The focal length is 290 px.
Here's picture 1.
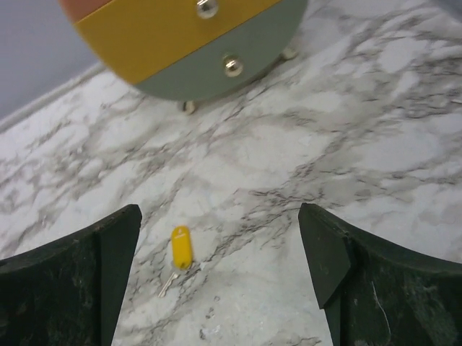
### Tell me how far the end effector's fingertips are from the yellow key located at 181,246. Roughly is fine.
185 millimeters

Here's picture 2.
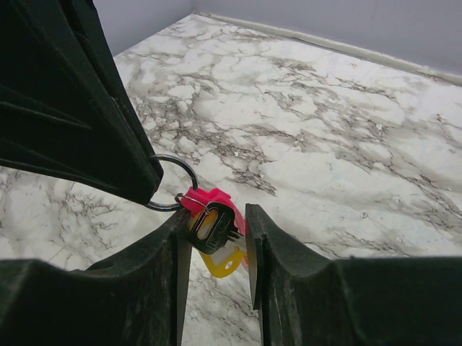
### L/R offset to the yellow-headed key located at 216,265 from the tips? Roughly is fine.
2 millimeters to the left

